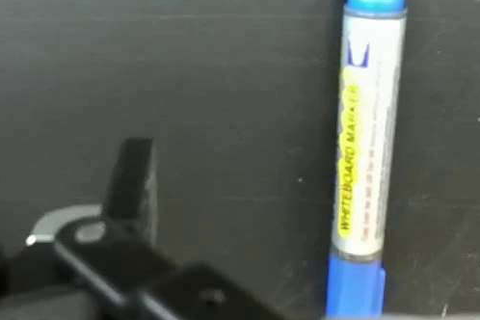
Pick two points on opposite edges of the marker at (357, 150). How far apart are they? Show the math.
Real size: about 1.7 cm
Edges: (337, 149), (390, 154)
Size in the image = sqrt((390 - 337)^2 + (154 - 149)^2) = 53 px
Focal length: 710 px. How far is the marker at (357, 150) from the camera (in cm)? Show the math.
Distance from the camera = focal length * real size / size in the image = 710 * 1.7 / 53 = 22.8 cm
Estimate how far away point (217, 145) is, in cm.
24.2
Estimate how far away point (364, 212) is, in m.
0.238
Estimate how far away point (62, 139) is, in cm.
23.7
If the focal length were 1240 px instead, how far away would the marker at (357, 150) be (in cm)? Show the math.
Distance from the camera = focal length * real size / size in the image = 1240 * 1.7 / 53 = 39.8 cm
